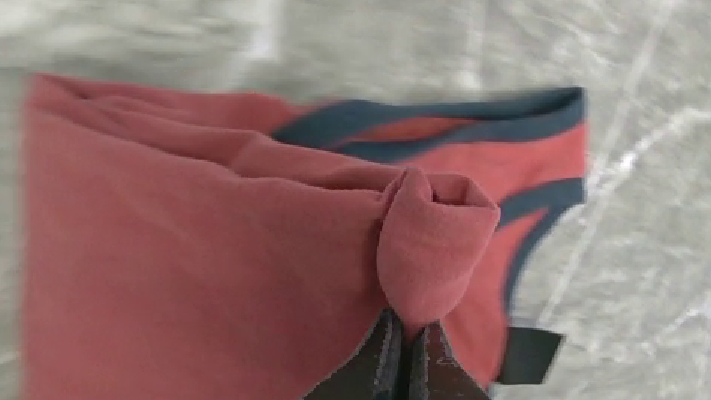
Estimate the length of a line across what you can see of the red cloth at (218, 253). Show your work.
True size: about 23.6 cm
Edge pixels: (27, 245), (506, 267)
Size in pixels = sqrt((506 - 27)^2 + (267 - 245)^2) = 480 px
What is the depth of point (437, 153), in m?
0.30
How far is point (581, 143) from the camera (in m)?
0.36
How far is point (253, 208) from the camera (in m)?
0.18
